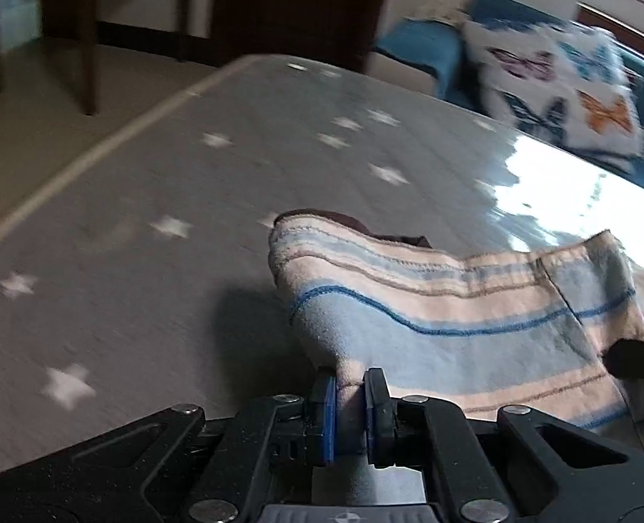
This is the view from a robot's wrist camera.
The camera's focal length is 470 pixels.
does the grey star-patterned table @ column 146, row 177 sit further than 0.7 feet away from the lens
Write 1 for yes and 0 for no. 1
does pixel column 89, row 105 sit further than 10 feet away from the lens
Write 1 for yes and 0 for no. 0
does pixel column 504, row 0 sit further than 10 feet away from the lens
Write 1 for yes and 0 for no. 0
